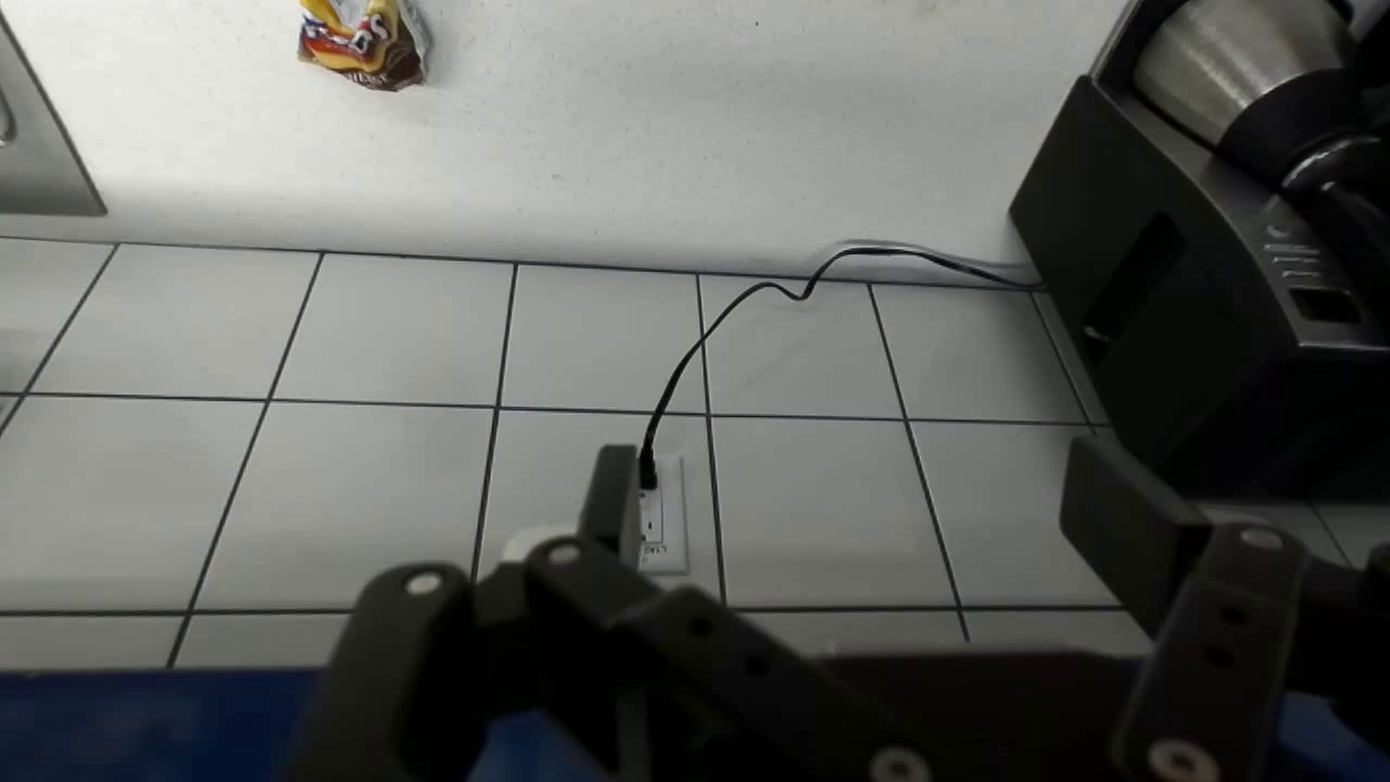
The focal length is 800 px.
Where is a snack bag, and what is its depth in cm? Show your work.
Pixel: (364, 39)
Endpoints: (299, 45), (427, 45)
Apparent size = 427 − 299 = 128 px
True size ≈ 9.7 cm
Depth = focal length × true size ÷ apparent size = 800 × 9.7 ÷ 128 = 60.6 cm
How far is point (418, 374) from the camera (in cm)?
75.3
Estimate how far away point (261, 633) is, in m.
0.572
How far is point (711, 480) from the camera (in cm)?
71.2
